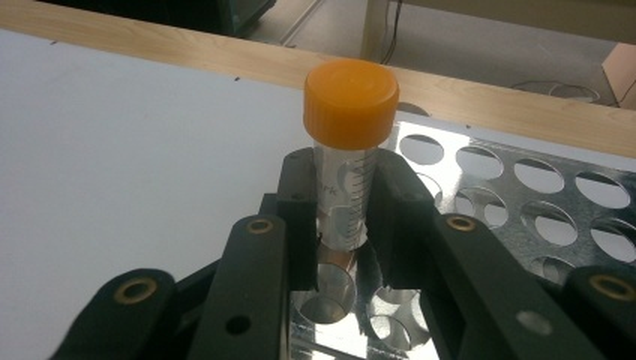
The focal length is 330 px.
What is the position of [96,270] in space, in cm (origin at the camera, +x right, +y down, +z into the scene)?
(-11.9, 4.9, 17.4)

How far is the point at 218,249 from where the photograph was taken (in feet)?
0.606

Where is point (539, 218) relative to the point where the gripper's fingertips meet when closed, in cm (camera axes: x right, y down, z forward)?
(7.0, 0.7, 0.3)

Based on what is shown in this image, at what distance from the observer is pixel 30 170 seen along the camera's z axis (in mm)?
218

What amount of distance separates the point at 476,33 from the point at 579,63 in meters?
0.529

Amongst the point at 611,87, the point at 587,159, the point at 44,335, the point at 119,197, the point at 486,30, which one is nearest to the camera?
the point at 44,335

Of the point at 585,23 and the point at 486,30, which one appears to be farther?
the point at 486,30

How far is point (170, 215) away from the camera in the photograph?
0.651 feet

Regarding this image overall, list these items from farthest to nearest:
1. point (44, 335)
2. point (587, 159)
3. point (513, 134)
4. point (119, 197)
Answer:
1. point (513, 134)
2. point (587, 159)
3. point (119, 197)
4. point (44, 335)

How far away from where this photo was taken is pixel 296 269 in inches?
3.13

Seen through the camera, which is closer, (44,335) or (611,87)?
(44,335)

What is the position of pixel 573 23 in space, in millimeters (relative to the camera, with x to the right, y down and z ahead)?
(879, -538, 1111)

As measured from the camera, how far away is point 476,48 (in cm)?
171.0

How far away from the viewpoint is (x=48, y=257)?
0.586 ft

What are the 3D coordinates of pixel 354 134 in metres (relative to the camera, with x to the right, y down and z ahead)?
(0.007, -0.009, 0.063)

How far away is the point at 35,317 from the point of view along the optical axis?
158 mm

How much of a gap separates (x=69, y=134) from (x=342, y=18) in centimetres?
196.1

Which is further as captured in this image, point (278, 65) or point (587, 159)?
point (278, 65)

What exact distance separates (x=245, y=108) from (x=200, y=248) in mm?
127

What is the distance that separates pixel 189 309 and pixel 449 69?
172.8 cm

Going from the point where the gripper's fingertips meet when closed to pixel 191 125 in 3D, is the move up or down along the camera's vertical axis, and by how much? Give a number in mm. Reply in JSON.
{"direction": "up", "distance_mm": 49}

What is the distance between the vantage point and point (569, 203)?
120mm

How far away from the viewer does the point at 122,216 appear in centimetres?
19.7

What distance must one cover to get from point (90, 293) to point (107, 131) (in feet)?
0.425

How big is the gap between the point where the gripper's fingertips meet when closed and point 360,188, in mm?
32

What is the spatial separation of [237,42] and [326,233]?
0.340 meters

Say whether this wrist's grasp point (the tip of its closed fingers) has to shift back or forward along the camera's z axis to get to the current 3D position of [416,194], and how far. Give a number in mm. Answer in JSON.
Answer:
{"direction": "back", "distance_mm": 35}
